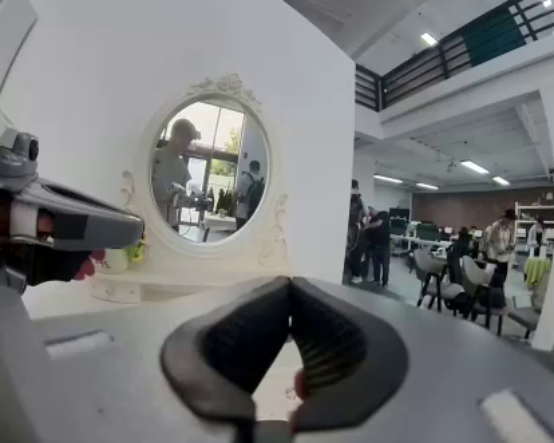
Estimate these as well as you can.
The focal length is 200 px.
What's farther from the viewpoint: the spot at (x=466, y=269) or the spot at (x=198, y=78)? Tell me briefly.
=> the spot at (x=466, y=269)
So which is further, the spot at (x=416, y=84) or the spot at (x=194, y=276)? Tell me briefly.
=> The spot at (x=416, y=84) sits farther back.
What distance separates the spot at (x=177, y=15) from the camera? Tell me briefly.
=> Depth: 52.6 cm.
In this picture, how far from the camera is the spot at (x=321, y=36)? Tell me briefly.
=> The camera is 80.9 cm from the spot at (x=321, y=36).
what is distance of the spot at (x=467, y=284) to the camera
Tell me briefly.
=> 130.0 cm, roughly.
